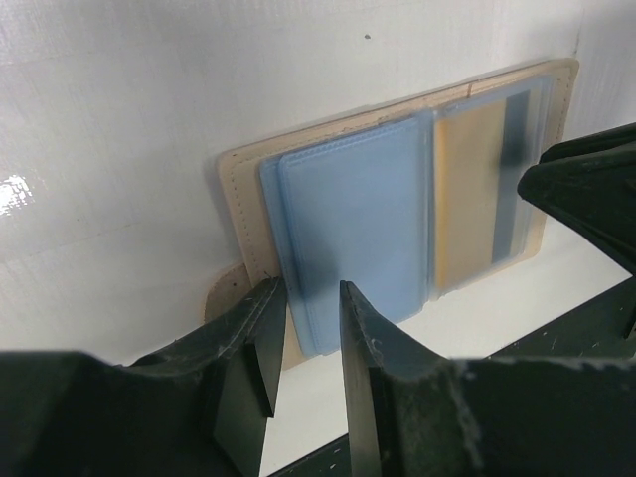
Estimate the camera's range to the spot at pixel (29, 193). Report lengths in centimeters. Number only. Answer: 10.4
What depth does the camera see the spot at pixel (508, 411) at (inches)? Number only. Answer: 1.2
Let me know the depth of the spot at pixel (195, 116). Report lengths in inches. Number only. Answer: 4.5
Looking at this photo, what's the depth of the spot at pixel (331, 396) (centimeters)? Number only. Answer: 20.7
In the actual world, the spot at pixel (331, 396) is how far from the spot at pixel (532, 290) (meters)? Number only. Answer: 0.147
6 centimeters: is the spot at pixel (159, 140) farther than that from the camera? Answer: yep
